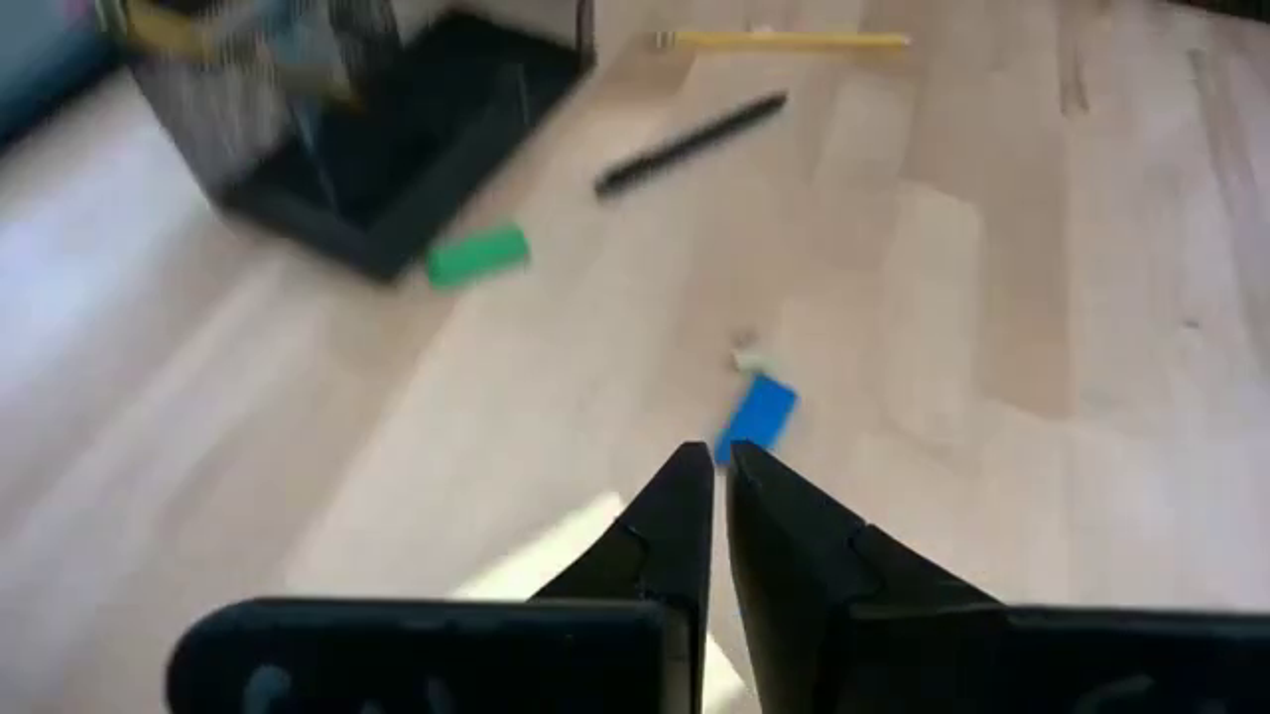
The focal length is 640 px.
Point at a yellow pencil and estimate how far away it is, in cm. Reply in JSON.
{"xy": [699, 40], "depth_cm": 41.6}
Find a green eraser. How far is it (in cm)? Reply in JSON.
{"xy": [491, 248], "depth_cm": 30.5}
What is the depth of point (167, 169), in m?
0.32
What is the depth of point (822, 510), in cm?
7.8
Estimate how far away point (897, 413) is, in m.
0.29
